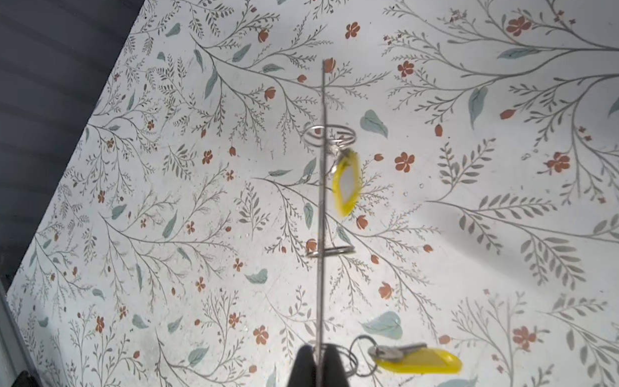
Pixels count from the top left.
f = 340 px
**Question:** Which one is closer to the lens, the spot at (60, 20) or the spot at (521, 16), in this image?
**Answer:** I'd say the spot at (521, 16).

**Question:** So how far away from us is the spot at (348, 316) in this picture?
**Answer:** Somewhere near 0.289 meters.

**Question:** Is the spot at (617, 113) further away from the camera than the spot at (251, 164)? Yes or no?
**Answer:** No

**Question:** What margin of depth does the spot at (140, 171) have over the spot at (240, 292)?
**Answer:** by 0.117 meters

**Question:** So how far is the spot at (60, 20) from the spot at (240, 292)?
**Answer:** Around 0.497 meters, point to point.

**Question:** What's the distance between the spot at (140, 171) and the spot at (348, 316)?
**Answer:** About 0.341 meters apart.

